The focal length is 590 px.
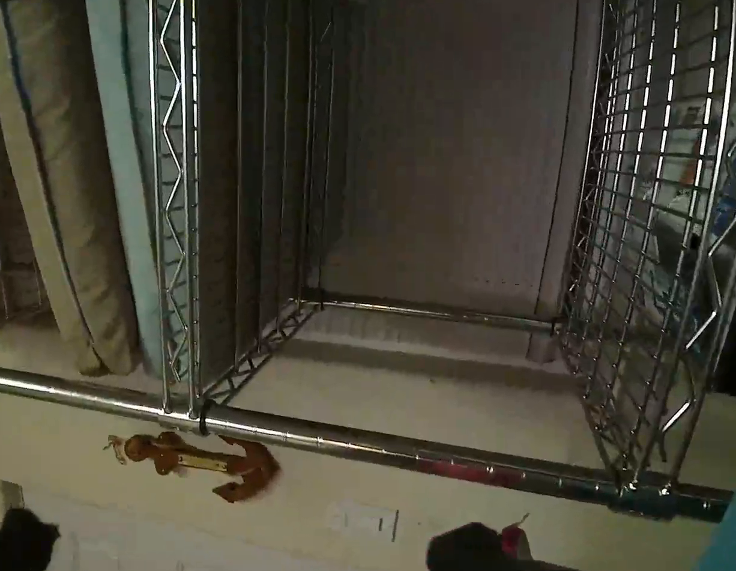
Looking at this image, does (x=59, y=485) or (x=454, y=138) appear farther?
(x=59, y=485)

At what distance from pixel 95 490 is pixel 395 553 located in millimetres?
644

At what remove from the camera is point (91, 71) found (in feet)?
1.559

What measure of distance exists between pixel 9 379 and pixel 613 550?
95.4 centimetres

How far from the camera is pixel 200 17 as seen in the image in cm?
45.4

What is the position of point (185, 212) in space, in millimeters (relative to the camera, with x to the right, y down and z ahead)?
(-135, -60, 444)

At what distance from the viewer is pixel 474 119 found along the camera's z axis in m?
0.948

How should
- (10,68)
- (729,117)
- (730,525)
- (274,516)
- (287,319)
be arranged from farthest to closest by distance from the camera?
(274,516), (287,319), (10,68), (729,117), (730,525)

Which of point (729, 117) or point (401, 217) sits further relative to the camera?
point (401, 217)

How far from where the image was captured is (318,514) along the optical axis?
3.401 feet

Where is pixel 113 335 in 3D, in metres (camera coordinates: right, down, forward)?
(-0.239, 0.041, 0.529)

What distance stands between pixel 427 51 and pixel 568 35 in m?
0.201

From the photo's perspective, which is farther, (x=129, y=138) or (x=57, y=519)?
(x=57, y=519)

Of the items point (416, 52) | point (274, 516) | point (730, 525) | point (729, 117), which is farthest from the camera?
point (274, 516)

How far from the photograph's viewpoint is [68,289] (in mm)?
518

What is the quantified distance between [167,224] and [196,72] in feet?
0.387

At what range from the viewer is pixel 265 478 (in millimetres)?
1025

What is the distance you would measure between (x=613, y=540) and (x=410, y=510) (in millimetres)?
335

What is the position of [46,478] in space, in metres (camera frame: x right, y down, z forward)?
(-0.701, 0.415, 1.142)

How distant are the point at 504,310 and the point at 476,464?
0.609 m

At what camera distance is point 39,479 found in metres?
1.145

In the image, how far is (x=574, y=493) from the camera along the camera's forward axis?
0.420 metres

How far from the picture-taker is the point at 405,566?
103.0 cm
